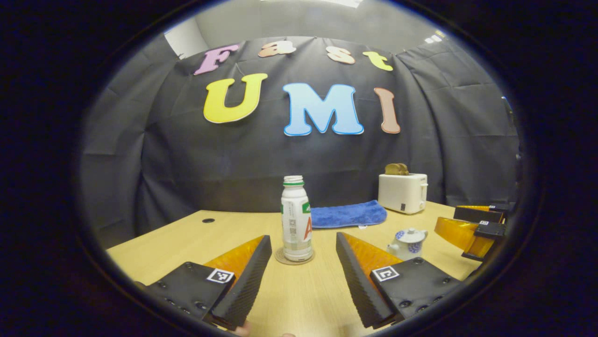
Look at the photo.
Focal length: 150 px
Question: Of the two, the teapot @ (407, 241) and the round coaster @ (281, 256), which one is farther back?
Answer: That's the round coaster.

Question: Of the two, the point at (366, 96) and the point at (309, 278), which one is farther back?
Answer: That's the point at (366, 96).

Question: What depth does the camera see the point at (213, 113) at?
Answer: The camera is 60.3 centimeters from the point at (213, 113).

